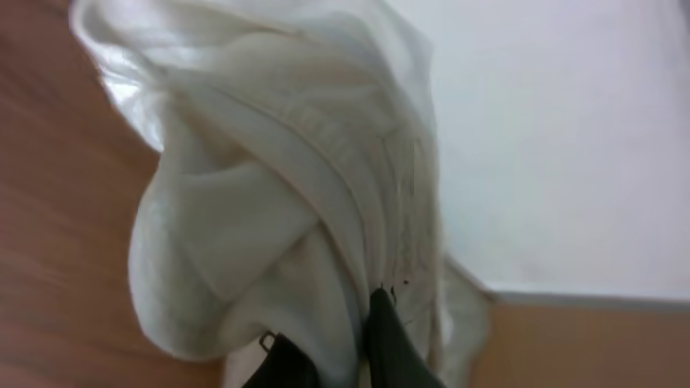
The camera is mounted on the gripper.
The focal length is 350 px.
Taking depth into account, what's the distance between the spot at pixel (120, 275) and the spot at pixel (486, 368)? Use cm. Digits only.
Answer: 58.5
At what distance from the camera does the spot at pixel (486, 368) appear? Use cm. Digits only.
Answer: 60.4
Distance of the spot at pixel (599, 26) relative to the spot at pixel (544, 264)? Use cm. Digits only.
Answer: 38.6
50 centimetres: is the spot at pixel (599, 26) farther than that from the camera?
Answer: no
Determine whether the spot at pixel (665, 22) is positioned at a distance of less than 10 centimetres from the camera.
Answer: no
